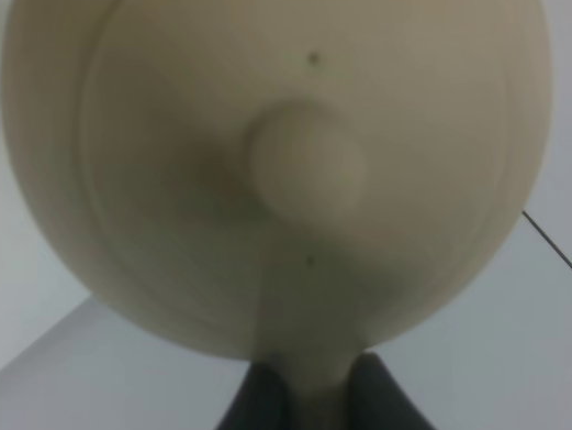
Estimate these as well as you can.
Q1. Using depth, how far is the spot at pixel <107, 374> from the spot at pixel <27, 279>? No need to be exact.
A1. 15 cm

Q2. Could you work out the distance between the spot at pixel <10, 311> and the spot at pixel <125, 375>? No need to be exact.
A2. 12 cm

Q3. Can you see whether the spot at pixel <164, 394> or the spot at pixel <27, 279> is farther from the camera?
A3. the spot at pixel <164, 394>

Q4. What's nearer the camera in this picture, the spot at pixel <107, 374> or the spot at pixel <10, 311>?
A4. the spot at pixel <10, 311>

Q5. depth from camera for the spot at pixel <130, 408>
No need to be exact.
A5. 47 cm

Q6. How far back from the lens is the spot at pixel <558, 271>? No need to be exact.
A6. 42 cm

